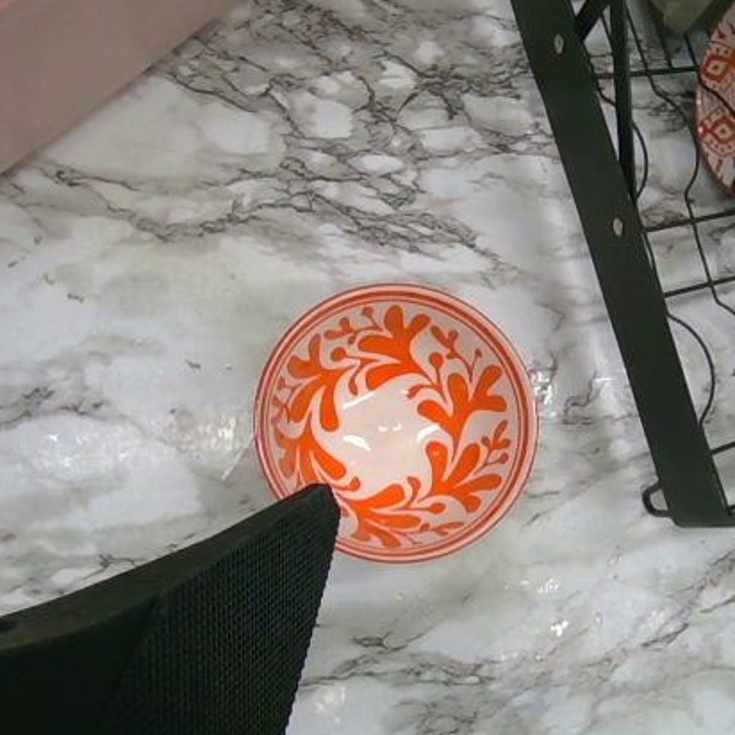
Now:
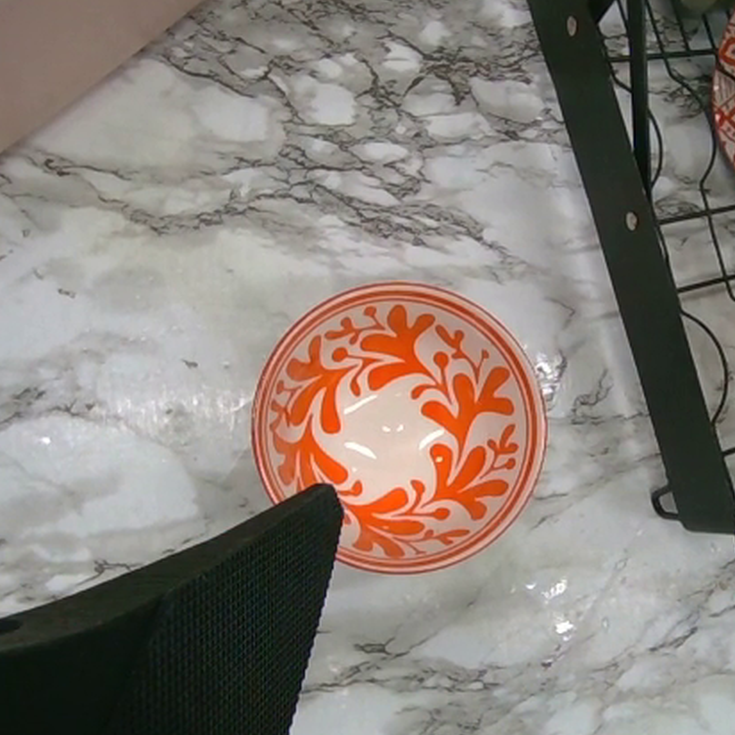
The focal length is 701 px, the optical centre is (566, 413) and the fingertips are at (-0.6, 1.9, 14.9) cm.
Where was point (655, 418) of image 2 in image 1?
[644, 418]
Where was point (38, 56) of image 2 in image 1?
[53, 71]
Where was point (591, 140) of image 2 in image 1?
[578, 151]
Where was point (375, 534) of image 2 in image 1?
[372, 527]
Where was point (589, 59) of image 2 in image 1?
[576, 75]
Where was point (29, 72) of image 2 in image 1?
[44, 87]
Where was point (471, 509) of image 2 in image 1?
[466, 502]
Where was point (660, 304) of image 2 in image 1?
[647, 304]
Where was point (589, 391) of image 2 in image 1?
[580, 392]
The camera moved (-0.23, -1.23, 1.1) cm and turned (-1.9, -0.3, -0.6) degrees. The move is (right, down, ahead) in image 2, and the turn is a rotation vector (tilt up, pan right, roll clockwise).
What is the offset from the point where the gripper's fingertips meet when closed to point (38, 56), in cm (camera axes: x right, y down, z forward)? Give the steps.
In image 1: (53, 71)
Lens distortion: small
Corrected for the turn = (53, 71) rotated by (1.9, 0.3, 0.6) degrees = (54, 38)
Parallax in y = 38 − 56 = -18 px
Pixels from centre = 38 − 413 = -375 px
Depth = (focal length × move down − pixels from centre × move ahead) ÷ parallax = (701 × (-1.23) − (-375) × 1.1) ÷ (-18) = (-862.23 − (-412.5)) ÷ (-18) = -449.73 ÷ (-18) = 25.0 cm
Right of the camera ≈ -19.1 cm
Down from the camera ≈ -13.0 cm
From the fingertips = (right, down, depth) − fingertips = (-19.1, -13.0, 25.0) − (-0.6, 1.9, 14.9) = (-18.5, -14.9, 10.1) cm
Between the fingers? no
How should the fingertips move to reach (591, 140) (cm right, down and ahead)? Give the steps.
In image 1: (578, 151)
Lens distortion: small
Corrected for the turn = (578, 151) rotated by (1.9, 0.3, 0.6) degrees = (585, 124)
Parallax in y = 124 − 140 = -16 px
Pixels from centre = 124 − 413 = -289 px
Depth = (focal length × move down − pixels from centre × move ahead) ÷ parallax = (701 × (-1.23) − (-289) × 1.1) ÷ (-16) = (-862.23 − (-317.9)) ÷ (-16) = -544.33 ÷ (-16) = 34.0 cm
Right of the camera ≈ 1.2 cm
Down from the camera ≈ -13.4 cm
From the fingertips = (right, down, depth) − fingertips = (1.2, -13.4, 34.0) − (-0.6, 1.9, 14.9) = (1.8, -15.3, 19.1) cm
Between the fingers? no
